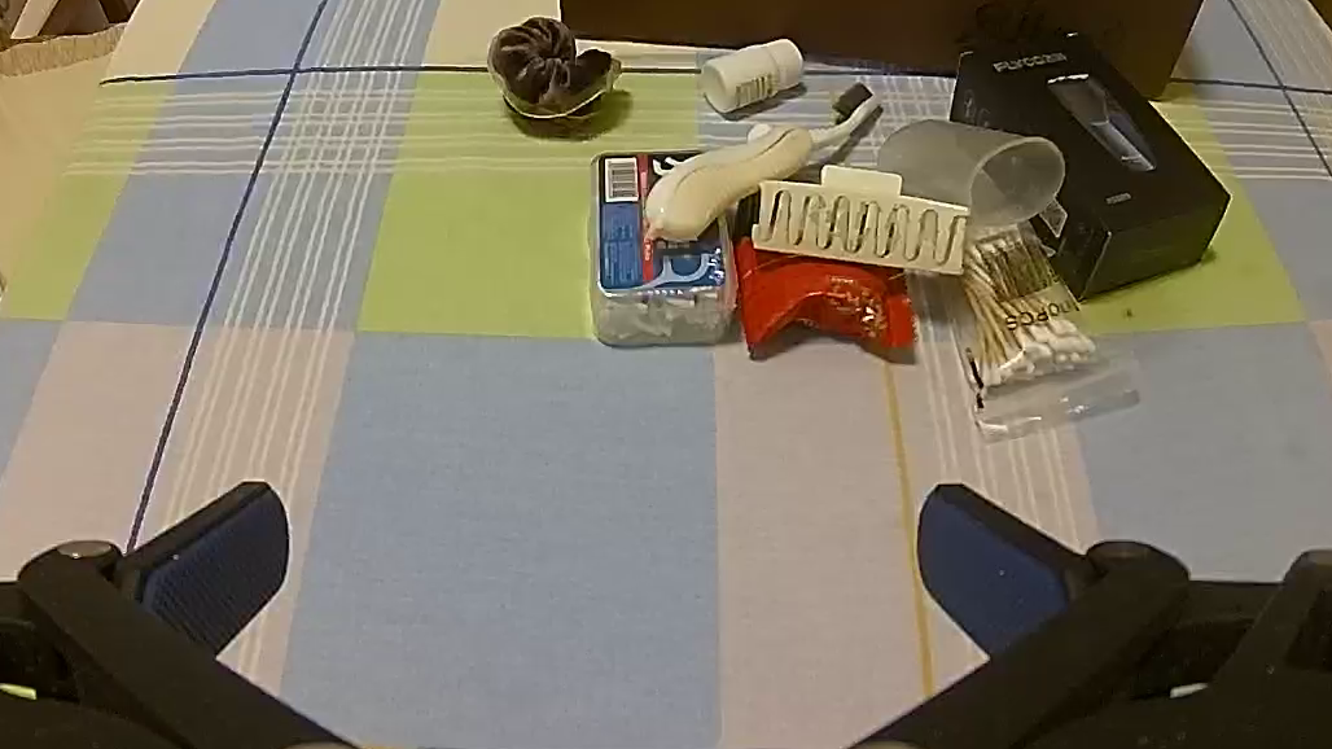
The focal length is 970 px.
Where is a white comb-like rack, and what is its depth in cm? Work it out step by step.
Position in the image: (859, 222)
Endpoints: (758, 201), (969, 233)
Size in pixels = √((969 − 758)² + (233 − 201)²) = 213 px
True size ≈ 8.5 cm
Depth = focal length × true size ÷ size in pixels = 970 × 8.5 ÷ 213 = 38.7 cm
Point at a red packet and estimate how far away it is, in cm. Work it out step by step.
Position in the image: (827, 306)
Endpoints: (737, 297), (909, 299)
Size in pixels = √((909 − 737)² + (299 − 297)²) = 172 px
True size ≈ 7.1 cm
Depth = focal length × true size ÷ size in pixels = 970 × 7.1 ÷ 172 = 40.0 cm
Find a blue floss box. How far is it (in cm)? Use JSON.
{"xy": [658, 261], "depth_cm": 37.6}
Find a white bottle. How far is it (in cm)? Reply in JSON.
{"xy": [749, 75], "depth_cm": 46.7}
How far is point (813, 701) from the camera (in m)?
0.290
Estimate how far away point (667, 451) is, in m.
0.355
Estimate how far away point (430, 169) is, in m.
0.458
